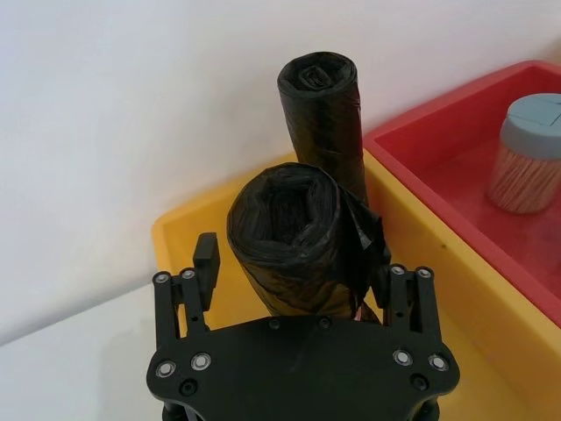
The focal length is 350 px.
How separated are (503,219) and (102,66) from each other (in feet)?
1.034

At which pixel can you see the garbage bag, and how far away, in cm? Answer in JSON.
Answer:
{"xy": [286, 219], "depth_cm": 14.1}

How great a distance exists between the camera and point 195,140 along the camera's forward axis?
0.849ft

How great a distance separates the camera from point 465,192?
1.015ft

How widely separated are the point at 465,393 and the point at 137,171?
265 mm

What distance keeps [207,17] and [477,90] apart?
0.238m

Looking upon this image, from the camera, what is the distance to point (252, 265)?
0.109 metres

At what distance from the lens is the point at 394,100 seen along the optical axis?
291mm

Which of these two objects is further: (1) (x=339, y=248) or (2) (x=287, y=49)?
(2) (x=287, y=49)

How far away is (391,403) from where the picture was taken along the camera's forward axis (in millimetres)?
92

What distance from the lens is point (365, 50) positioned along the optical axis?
253mm

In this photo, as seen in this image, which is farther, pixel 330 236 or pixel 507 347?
pixel 507 347

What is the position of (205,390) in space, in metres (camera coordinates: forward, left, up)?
(0.096, 0.021, -0.050)

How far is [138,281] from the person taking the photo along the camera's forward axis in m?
0.339

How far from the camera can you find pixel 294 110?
18.2 centimetres

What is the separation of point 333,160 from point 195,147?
0.118 metres

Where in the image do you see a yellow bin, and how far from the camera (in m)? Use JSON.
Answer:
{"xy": [175, 230], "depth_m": 0.284}

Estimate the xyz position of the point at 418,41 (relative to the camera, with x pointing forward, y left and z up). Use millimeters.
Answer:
(266, -108, 132)

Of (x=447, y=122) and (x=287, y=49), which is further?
(x=447, y=122)
